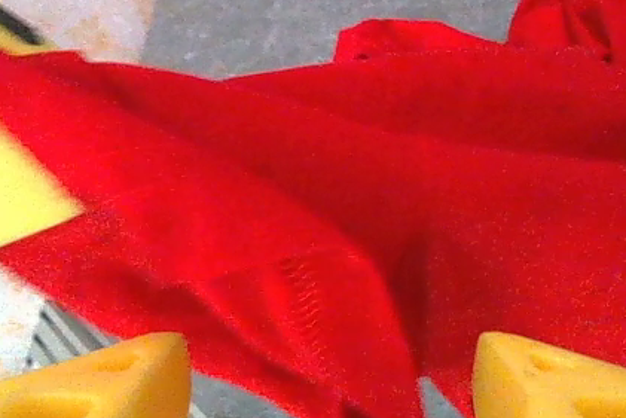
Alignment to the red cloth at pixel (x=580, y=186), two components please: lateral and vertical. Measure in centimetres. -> 5.9 centimeters right and 0.2 centimeters up.
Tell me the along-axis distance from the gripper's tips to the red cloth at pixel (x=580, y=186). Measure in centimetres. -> Looks like 5.1 centimeters.
